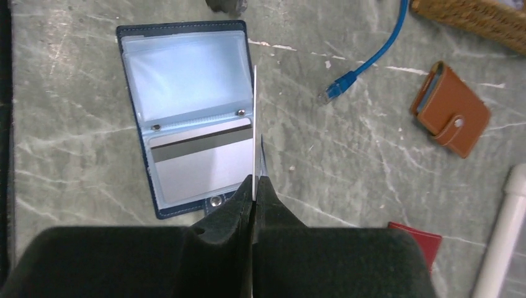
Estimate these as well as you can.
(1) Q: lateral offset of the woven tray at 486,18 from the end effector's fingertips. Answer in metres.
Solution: right: 0.238m
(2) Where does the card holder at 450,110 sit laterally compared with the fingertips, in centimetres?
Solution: right: 22.0cm
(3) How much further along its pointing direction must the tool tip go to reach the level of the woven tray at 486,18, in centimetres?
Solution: 20.7cm
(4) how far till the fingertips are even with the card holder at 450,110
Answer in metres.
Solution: 0.156m
